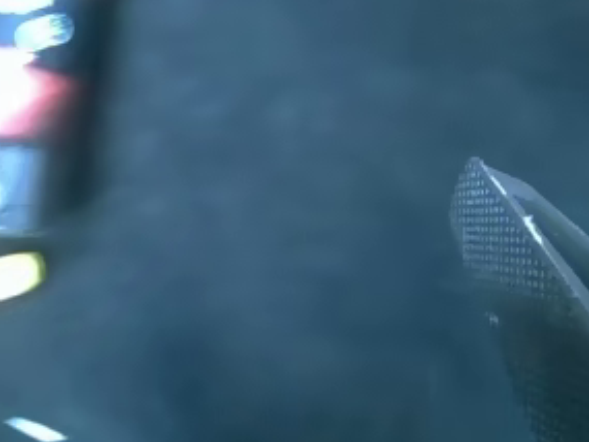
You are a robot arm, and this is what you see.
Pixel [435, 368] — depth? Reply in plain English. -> Pixel [435, 368] lies at roughly 10.1 inches from the camera.
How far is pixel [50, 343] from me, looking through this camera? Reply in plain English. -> Pixel [50, 343] lies at roughly 9.6 inches from the camera.
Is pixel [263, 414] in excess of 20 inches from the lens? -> no
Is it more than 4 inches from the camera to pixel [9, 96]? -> yes
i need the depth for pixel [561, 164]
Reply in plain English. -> Pixel [561, 164] has a depth from the camera of 9.5 inches.
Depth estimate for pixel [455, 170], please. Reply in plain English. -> Pixel [455, 170] appears at a camera distance of 9.3 inches.
